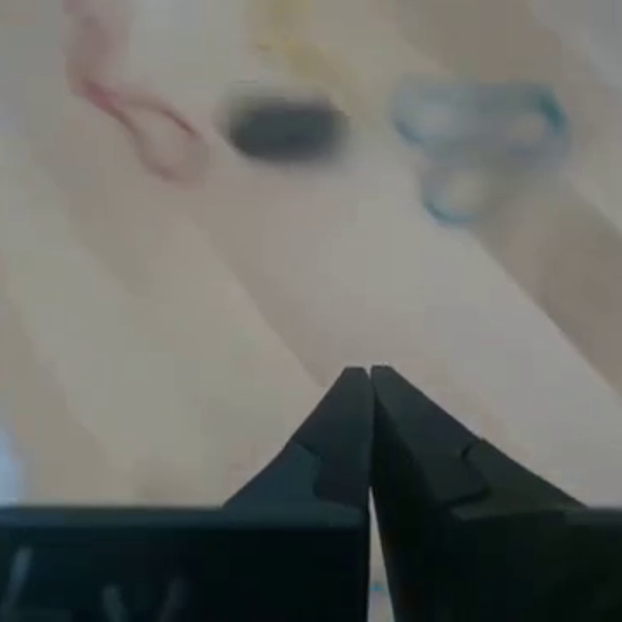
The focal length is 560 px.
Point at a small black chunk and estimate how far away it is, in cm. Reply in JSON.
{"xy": [284, 130], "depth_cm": 27.3}
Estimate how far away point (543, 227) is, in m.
0.241
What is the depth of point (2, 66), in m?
0.314
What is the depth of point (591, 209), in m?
0.239
